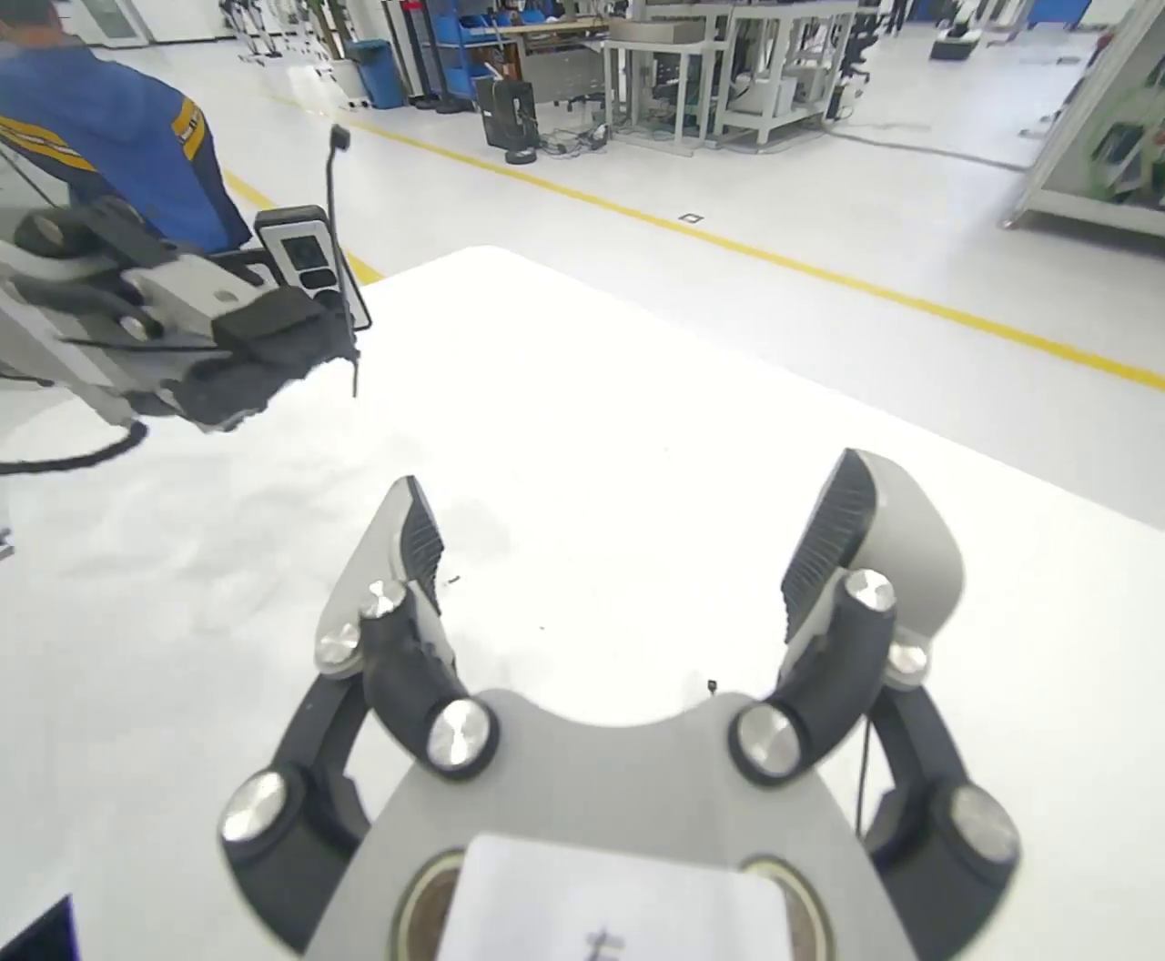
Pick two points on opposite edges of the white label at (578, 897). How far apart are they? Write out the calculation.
Real size ≈ 3.5 cm
Edges: (454, 897), (783, 897)
Apparent size = 783 - 454 = 329 px
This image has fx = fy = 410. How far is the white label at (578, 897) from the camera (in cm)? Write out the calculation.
Depth = focal length × real size / apparent size = 410 × 3.5 / 329 = 4.4 cm
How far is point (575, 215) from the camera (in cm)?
250.4
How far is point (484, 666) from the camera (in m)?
0.261
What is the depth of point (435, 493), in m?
0.352
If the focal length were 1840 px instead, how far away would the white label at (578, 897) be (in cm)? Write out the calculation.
Depth = focal length × real size / apparent size = 1840 × 3.5 / 329 = 19.6 cm
